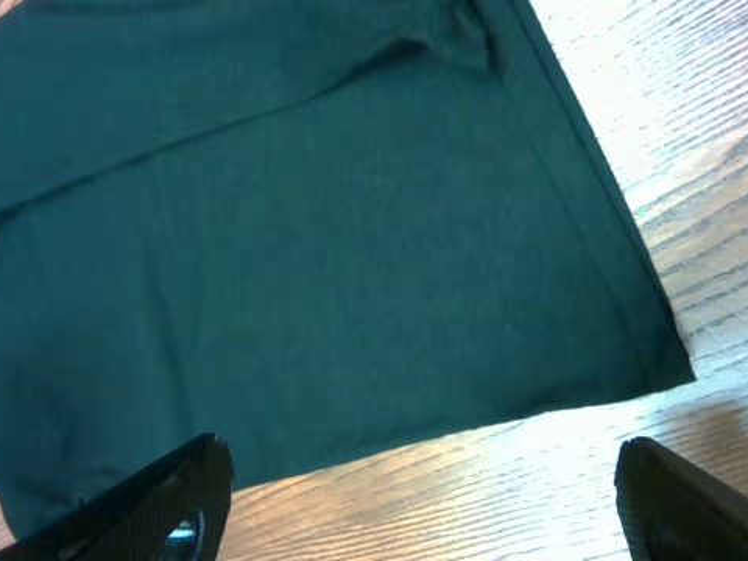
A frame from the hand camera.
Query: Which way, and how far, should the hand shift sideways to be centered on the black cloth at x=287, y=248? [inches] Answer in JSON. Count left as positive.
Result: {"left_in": 3.0}
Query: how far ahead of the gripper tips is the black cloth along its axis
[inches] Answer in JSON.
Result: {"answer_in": 7.4}
